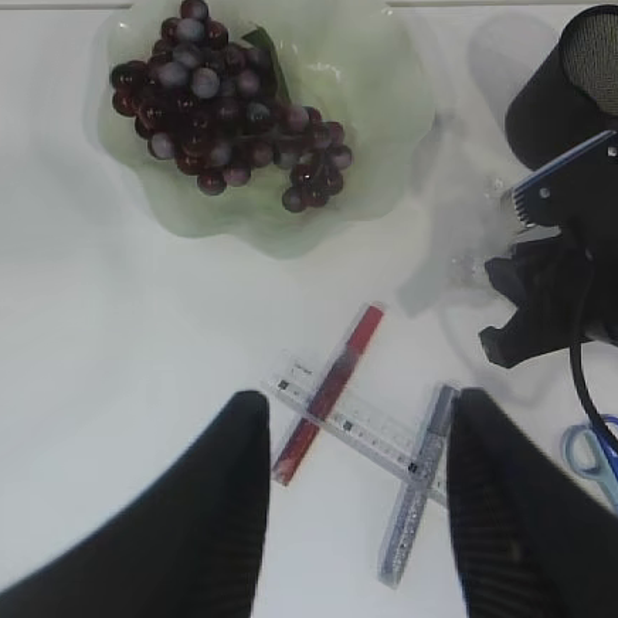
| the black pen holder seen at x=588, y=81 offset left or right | 6.4 inches to the right |
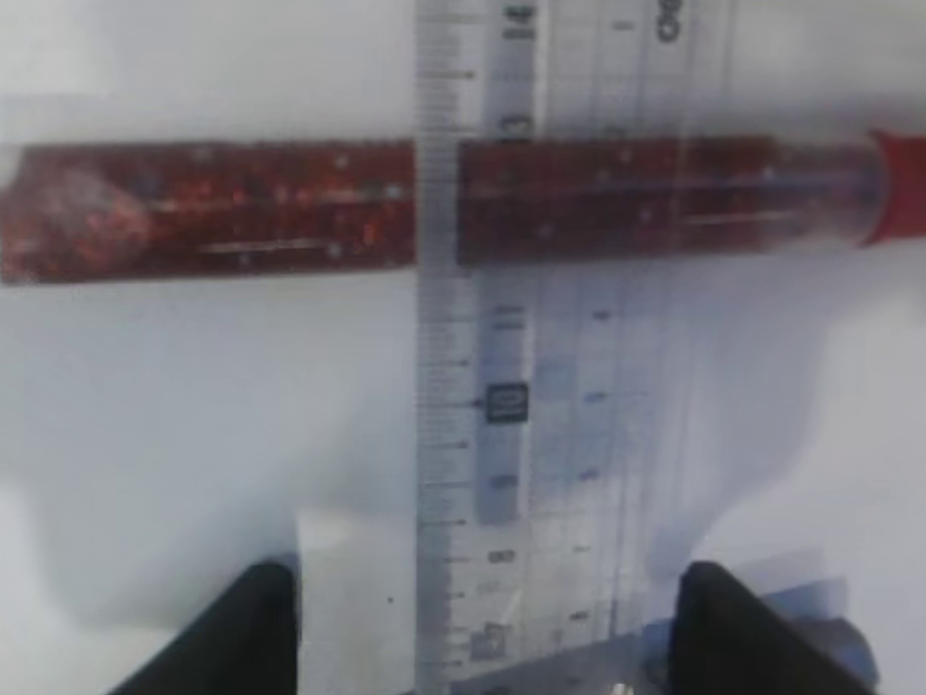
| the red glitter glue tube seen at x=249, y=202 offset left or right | 1.0 inches to the left |
